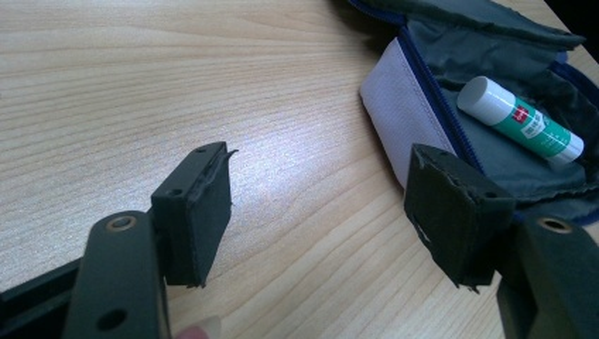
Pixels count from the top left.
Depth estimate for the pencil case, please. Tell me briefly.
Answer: The camera depth at the pencil case is 21.6 centimetres.
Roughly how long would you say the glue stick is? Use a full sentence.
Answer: Measured end to end, the glue stick is approximately 10.2 centimetres.
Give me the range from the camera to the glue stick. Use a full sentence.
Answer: In this image, the depth of the glue stick is roughly 20.8 centimetres.
